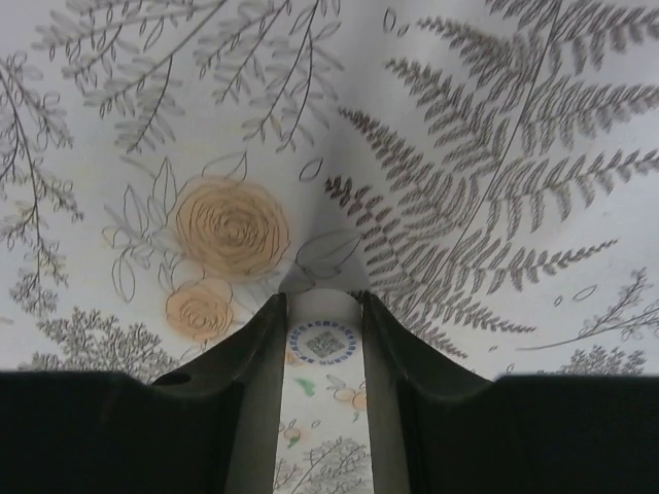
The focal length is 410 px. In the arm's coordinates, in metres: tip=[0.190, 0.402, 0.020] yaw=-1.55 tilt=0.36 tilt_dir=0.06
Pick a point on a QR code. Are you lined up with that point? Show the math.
QR code: at (323, 345)
Going straight down, the gripper lands at: (326, 303)
Offset right in the picture ≈ 0.000 m
Offset up in the picture ≈ -0.009 m
Picture right, in the arm's axes = (cos(yaw), sin(yaw)) = (cos(-1.55), sin(-1.55)) = (0.021, -1.000)
Picture up, in the arm's axes = (-sin(yaw), cos(yaw)) = (1.000, 0.021)
Move = offset right × picture right + offset up × picture up = 0.000 × (0.021, -1.000) + (-0.009) × (1.000, 0.021) = (-0.009, 0.000) m
Goal = tip + move = (0.190, 0.402) + (-0.009, 0.000) = (0.181, 0.402) m
Distance to move = √((-0.009)² + 0.000²) = 0.009 m
Lined up (within 0.02 m)? 0.009 < 0.02, so yes
